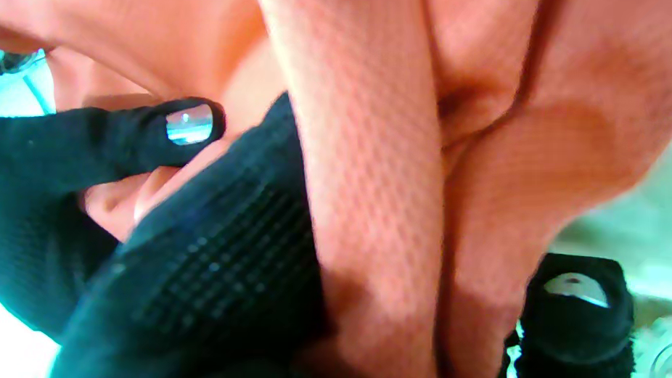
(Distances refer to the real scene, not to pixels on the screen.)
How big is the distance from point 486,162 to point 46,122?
134mm

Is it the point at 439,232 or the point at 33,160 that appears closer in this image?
the point at 439,232

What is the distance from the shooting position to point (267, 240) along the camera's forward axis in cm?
6.0

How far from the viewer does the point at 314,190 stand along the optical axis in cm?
6.1

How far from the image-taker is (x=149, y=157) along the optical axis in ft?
0.421

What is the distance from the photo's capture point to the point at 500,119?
0.071 metres

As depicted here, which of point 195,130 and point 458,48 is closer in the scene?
point 458,48

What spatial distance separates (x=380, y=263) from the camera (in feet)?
0.199

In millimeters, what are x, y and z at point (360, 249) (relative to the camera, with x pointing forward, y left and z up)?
(61, -4, -9)

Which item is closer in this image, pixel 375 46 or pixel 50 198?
pixel 375 46

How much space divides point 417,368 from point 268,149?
4.5cm

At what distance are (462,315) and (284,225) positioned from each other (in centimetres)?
3.6

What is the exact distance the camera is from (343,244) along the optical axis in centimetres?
6.1

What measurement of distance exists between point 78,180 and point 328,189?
107 mm

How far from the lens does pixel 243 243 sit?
0.194ft

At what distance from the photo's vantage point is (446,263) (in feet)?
0.225

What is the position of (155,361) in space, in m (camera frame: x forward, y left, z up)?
(0.051, 0.024, -0.023)

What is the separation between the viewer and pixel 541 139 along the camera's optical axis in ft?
0.228

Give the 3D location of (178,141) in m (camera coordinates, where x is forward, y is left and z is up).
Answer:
(0.127, 0.049, 0.015)

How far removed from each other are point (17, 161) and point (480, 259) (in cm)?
14.2
